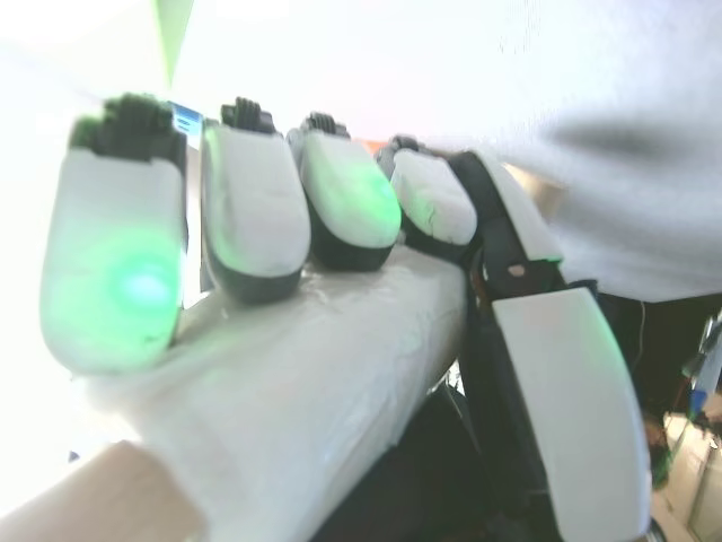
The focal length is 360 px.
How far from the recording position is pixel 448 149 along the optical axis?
9.17 inches

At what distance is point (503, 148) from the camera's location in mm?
213

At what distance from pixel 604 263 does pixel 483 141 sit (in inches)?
12.55

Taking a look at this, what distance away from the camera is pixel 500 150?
0.714ft

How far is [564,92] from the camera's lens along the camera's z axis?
14.9 cm

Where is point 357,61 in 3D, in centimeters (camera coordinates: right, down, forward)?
(-0.3, -11.0, 17.0)

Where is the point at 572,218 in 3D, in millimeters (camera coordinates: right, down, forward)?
(179, -62, 302)

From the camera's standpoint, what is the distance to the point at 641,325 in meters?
1.04

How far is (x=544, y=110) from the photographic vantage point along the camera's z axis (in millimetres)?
166

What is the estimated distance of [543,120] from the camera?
0.572ft

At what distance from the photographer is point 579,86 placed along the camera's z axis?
14.3cm

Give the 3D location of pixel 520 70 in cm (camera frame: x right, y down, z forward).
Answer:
(6.5, -9.1, 14.5)

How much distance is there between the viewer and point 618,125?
0.16 meters
